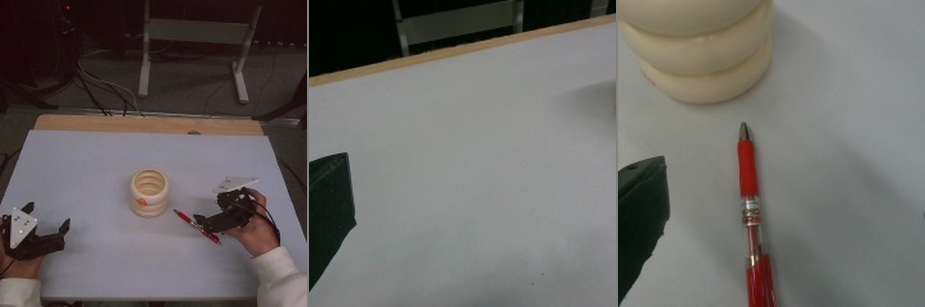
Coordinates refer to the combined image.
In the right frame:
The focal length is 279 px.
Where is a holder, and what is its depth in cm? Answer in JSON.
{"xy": [695, 44], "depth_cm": 15.7}
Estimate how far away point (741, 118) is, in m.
0.21
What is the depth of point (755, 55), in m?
0.19
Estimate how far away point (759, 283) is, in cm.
15.6
